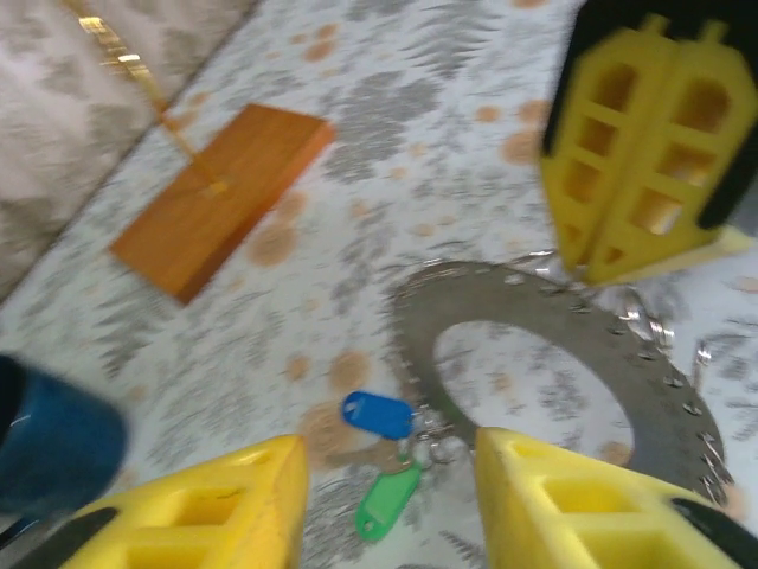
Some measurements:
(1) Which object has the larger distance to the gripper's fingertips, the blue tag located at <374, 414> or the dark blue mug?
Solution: dark blue mug
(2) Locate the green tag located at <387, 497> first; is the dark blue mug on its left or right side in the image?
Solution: left
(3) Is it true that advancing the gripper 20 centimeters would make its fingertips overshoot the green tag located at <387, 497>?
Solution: Yes
